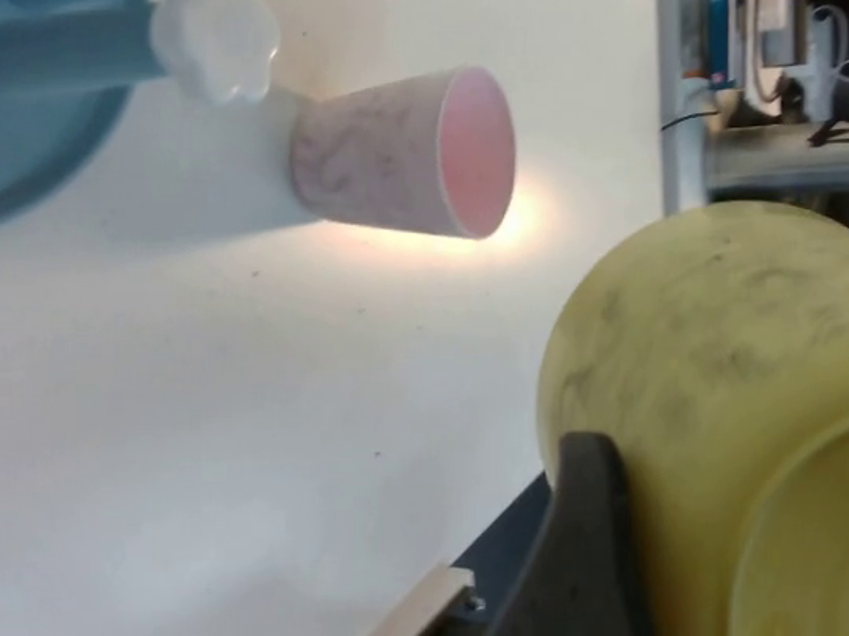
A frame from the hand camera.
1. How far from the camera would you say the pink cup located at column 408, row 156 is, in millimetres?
386 mm
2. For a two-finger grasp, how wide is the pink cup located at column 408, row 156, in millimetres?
64 mm
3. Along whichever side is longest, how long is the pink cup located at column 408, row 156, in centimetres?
10 cm
